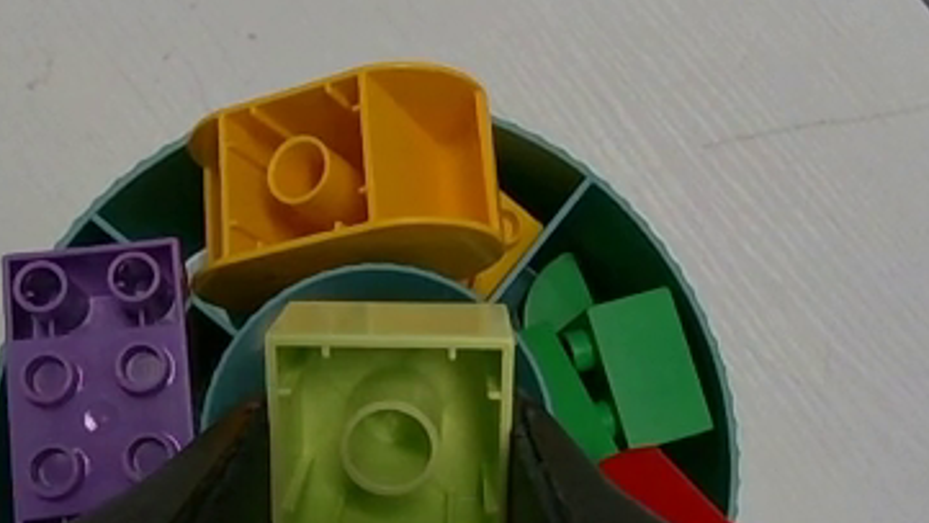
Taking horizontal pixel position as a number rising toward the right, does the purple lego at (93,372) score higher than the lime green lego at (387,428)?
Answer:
No
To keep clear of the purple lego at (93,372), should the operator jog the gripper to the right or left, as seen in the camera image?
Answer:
Right
